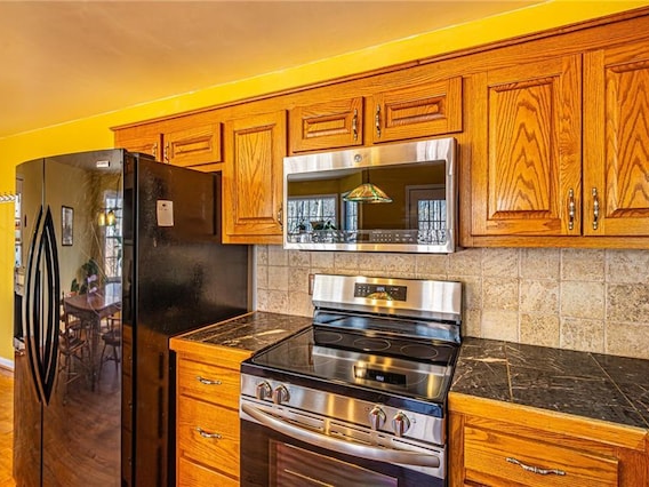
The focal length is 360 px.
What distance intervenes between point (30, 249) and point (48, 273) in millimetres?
211

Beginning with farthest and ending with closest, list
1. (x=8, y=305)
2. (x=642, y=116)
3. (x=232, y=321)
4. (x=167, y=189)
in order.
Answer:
(x=8, y=305)
(x=232, y=321)
(x=167, y=189)
(x=642, y=116)

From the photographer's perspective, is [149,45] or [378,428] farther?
[149,45]

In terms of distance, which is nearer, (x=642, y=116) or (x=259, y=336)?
(x=642, y=116)

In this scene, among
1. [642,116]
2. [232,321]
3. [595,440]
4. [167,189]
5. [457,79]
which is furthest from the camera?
[232,321]

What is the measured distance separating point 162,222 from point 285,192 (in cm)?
59

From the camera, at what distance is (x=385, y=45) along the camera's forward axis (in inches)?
74.1

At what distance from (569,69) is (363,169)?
2.69ft

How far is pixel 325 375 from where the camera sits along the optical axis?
4.33ft

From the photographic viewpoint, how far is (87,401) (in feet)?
5.42

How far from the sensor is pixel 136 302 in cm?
161

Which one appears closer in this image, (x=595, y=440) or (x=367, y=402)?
(x=595, y=440)

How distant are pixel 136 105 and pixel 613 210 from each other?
3.11m

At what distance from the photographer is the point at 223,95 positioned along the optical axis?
2.44 meters

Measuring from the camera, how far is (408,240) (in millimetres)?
1465

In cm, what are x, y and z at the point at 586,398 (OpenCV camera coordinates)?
(80, 47, 107)

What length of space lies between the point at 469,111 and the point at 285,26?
97 cm

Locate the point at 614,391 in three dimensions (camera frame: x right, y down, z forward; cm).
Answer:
(92, 47, 112)

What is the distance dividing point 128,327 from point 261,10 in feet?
4.93

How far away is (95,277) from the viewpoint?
162 centimetres

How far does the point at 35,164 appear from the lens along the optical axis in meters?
1.84

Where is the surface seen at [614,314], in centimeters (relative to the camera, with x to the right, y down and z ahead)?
(119, 29, 145)

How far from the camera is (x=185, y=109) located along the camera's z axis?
8.59 ft
